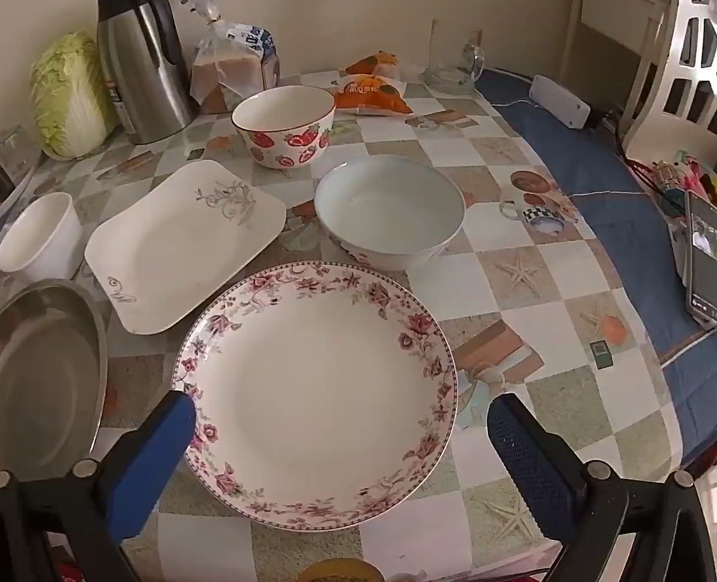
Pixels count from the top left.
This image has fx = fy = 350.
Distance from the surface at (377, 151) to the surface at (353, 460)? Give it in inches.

12.8

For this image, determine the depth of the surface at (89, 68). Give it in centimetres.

32.4

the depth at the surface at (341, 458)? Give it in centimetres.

20.0

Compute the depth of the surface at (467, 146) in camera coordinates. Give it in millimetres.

395

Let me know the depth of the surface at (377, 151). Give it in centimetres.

38.5

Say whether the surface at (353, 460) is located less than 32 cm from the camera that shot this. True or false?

True.

